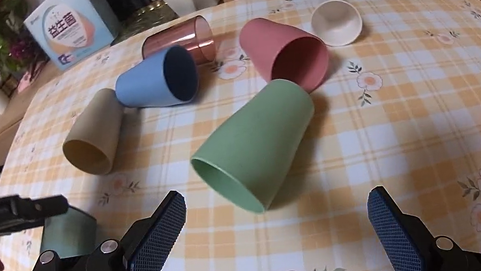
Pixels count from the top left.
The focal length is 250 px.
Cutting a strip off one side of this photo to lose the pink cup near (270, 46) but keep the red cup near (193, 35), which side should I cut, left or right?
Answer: right
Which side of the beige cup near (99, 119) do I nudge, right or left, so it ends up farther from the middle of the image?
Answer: right
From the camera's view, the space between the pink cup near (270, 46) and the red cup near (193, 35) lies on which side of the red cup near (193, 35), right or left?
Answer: right
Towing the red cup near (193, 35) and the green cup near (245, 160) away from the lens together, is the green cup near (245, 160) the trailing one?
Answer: yes
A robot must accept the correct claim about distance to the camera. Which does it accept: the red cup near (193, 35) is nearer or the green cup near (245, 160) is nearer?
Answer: the green cup is nearer
